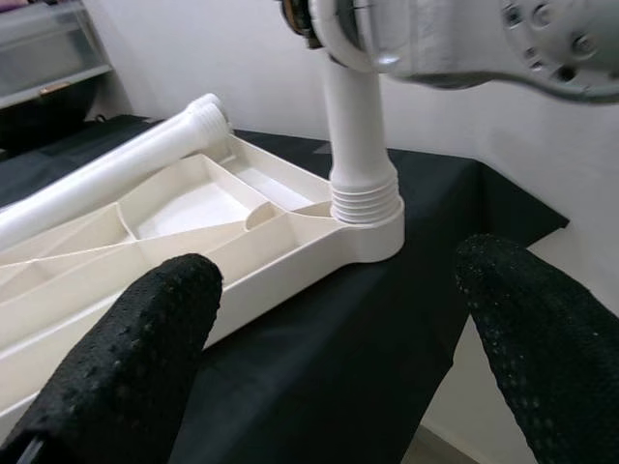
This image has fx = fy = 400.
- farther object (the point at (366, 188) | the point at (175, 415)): The point at (366, 188).
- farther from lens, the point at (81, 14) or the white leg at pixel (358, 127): The point at (81, 14).
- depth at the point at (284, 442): 0.230 m.
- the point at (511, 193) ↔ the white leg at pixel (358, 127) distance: 0.219 m.
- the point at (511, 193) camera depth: 0.387 m.
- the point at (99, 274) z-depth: 0.324 m.
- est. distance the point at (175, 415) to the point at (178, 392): 0.004 m.
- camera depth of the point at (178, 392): 0.075 m.
